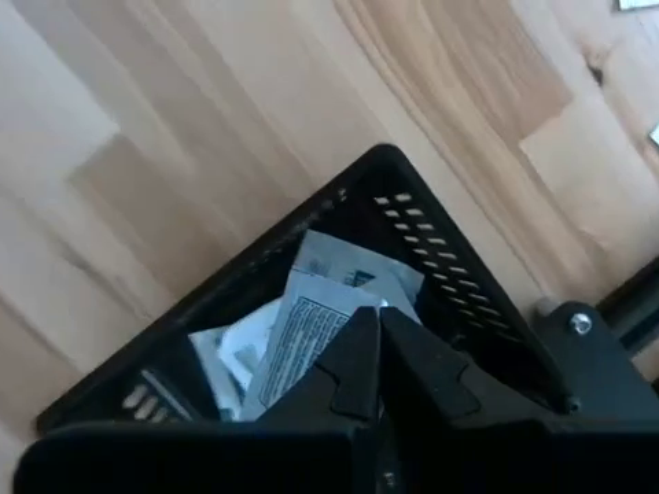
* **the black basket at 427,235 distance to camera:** 17 cm
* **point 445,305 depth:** 20 cm
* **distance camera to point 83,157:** 18 cm
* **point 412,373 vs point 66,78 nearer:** point 412,373
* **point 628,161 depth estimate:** 19 cm
